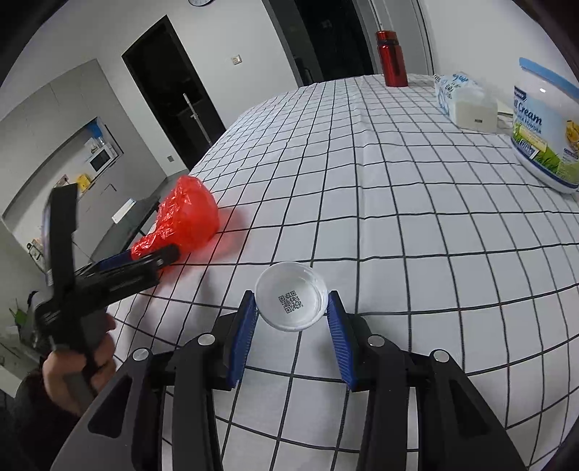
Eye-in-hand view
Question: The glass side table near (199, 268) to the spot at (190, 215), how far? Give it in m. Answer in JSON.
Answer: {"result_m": null}

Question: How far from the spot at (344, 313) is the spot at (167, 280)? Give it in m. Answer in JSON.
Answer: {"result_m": 0.223}

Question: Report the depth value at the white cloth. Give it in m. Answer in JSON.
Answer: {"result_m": null}

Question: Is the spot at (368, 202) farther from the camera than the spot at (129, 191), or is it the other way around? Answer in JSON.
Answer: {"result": "spot at (129, 191)"}

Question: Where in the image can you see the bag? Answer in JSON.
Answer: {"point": [185, 217]}

